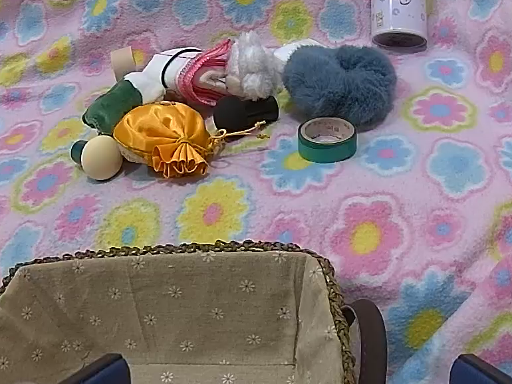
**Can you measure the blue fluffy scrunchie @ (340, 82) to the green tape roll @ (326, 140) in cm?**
around 5.4 cm

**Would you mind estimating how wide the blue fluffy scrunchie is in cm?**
around 10.0 cm

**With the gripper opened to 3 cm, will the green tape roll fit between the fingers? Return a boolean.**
false

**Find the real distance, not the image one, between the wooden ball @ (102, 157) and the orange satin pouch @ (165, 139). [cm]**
around 7.2 cm

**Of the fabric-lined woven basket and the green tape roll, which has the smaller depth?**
the fabric-lined woven basket

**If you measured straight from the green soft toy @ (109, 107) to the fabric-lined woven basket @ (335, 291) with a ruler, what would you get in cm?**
around 26.7 cm

